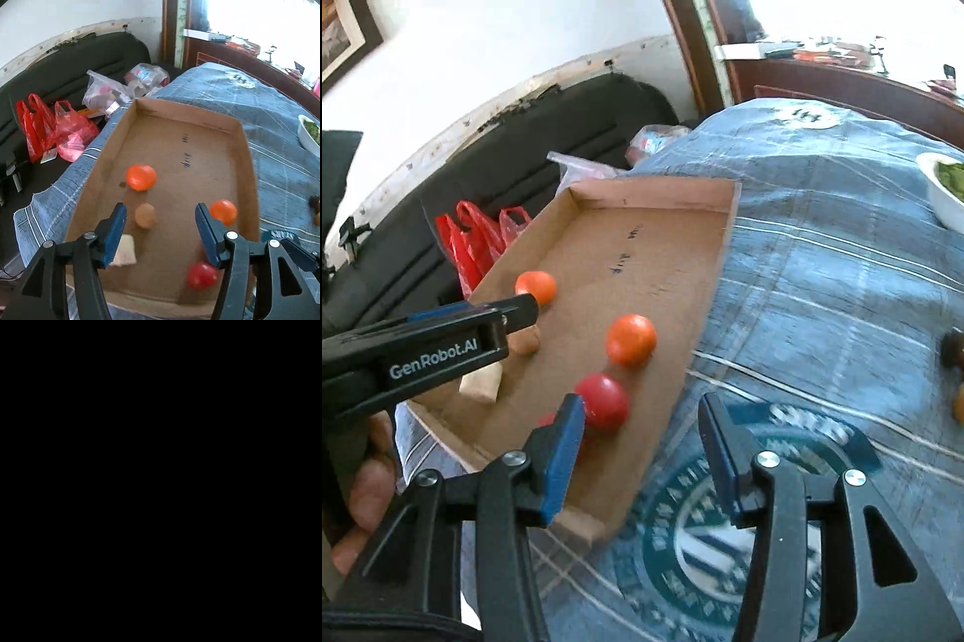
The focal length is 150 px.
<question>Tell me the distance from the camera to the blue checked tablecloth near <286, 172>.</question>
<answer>22.5 cm</answer>
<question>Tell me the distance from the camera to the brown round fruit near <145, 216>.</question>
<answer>15.5 cm</answer>
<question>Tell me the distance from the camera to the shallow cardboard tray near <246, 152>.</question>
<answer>21.3 cm</answer>
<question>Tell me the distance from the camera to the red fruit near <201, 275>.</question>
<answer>11.5 cm</answer>
